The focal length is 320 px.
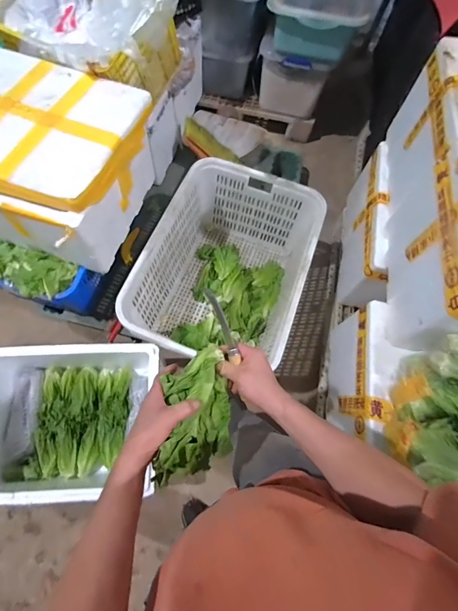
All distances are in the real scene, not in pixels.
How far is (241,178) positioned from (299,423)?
3.105 ft

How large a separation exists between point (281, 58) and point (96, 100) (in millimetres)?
1001

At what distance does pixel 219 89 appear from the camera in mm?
1666

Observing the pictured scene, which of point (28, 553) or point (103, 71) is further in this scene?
point (28, 553)

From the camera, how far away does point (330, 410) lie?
114.3 cm

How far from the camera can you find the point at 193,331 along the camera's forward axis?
127.2 cm

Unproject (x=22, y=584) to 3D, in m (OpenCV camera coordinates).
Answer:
(-0.678, 0.904, 1.077)

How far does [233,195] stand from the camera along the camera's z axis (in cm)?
125.7

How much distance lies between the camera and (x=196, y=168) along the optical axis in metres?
1.149

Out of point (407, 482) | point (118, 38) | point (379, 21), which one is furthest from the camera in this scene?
point (379, 21)

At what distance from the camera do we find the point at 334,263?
1.540 m

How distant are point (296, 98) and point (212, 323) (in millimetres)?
1269

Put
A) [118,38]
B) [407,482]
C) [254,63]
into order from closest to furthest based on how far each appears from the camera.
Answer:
[407,482] < [118,38] < [254,63]

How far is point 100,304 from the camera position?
1278 millimetres

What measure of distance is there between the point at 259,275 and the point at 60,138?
2.871 feet

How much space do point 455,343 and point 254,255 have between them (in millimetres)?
833

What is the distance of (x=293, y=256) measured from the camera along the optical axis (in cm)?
138.0

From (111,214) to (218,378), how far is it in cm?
63.7

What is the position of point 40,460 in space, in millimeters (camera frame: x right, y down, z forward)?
(-662, 537, 1124)

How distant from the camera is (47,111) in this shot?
0.822 m

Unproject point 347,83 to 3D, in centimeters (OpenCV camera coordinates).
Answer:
(73.5, -138.4, 191.4)

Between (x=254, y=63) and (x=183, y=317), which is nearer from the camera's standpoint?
(x=183, y=317)

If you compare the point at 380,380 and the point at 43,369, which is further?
the point at 43,369
